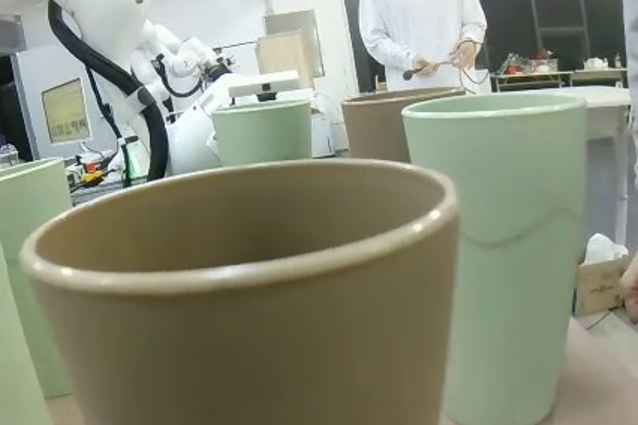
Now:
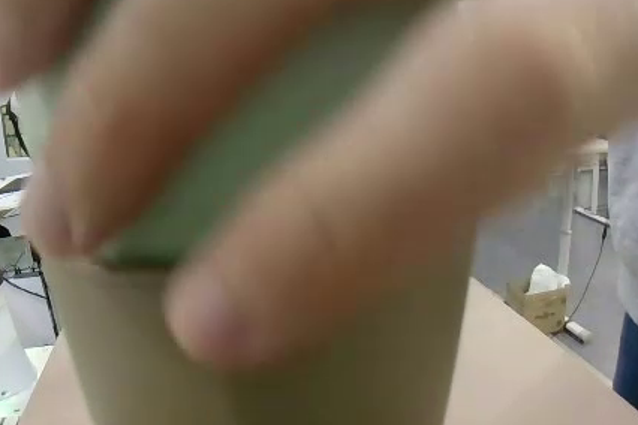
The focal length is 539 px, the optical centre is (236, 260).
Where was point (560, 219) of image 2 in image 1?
[617, 183]
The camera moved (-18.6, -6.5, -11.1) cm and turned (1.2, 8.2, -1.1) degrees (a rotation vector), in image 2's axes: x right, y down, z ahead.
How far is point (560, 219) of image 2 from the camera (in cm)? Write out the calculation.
In image 1: (617, 183)
Lens distortion: too large to triangulate
Depth ≈ 225.8 cm
